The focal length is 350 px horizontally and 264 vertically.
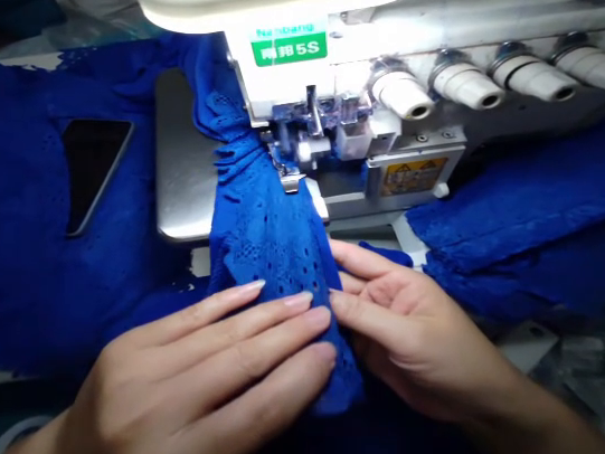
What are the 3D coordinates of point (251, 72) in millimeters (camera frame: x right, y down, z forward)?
(-24, -98, 150)

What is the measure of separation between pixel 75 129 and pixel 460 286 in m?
0.437

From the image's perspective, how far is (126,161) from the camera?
33.9cm

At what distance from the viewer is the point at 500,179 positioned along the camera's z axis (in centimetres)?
28.0

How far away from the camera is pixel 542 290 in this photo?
0.940ft

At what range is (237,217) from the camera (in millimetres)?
225

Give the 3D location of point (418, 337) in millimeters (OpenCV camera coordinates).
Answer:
(54, 66, 189)

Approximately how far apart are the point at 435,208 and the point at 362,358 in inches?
6.15

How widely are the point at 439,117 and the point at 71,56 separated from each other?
1.709 feet

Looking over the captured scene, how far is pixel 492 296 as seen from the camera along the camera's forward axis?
0.293 m

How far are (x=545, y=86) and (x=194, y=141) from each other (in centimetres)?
22.2

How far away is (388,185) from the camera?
272 millimetres

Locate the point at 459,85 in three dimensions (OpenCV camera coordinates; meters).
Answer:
(0.076, -0.090, 0.156)

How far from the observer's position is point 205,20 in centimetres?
7.4

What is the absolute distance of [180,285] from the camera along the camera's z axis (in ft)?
1.030

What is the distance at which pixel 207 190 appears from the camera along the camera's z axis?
0.237 m
